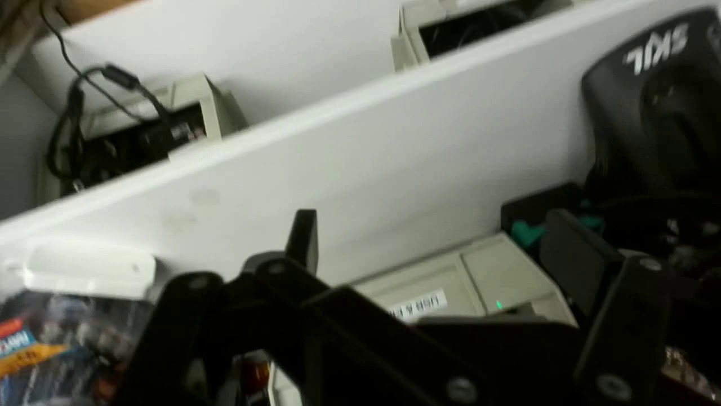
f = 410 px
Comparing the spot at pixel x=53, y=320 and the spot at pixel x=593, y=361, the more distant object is the spot at pixel x=53, y=320.
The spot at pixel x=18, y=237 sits 26.0 centimeters from the camera.
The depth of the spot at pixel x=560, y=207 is 34.2 centimeters.
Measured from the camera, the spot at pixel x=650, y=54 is 26.6 centimeters away.
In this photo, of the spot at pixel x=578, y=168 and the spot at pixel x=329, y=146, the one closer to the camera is the spot at pixel x=329, y=146.
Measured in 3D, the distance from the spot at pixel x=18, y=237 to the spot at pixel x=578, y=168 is 40.8 centimeters.
